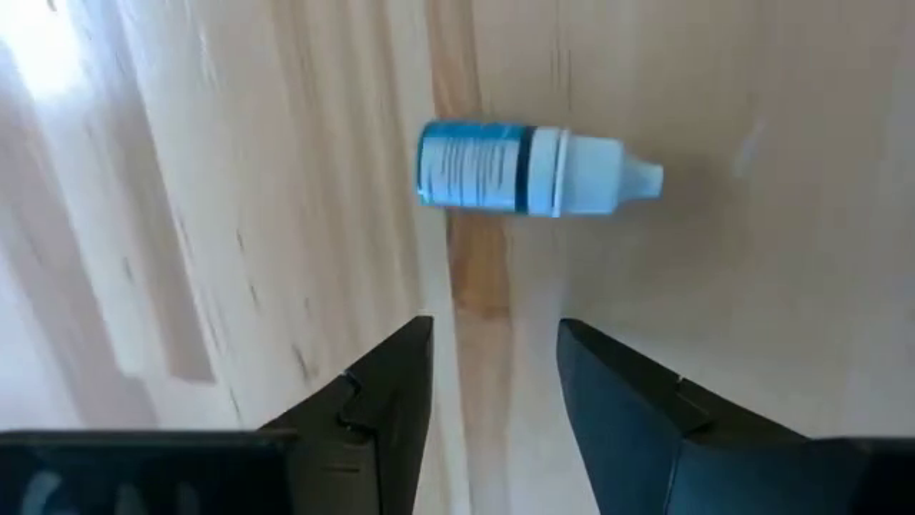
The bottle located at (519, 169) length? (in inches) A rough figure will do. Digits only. 2
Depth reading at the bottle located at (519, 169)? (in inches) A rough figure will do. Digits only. 4
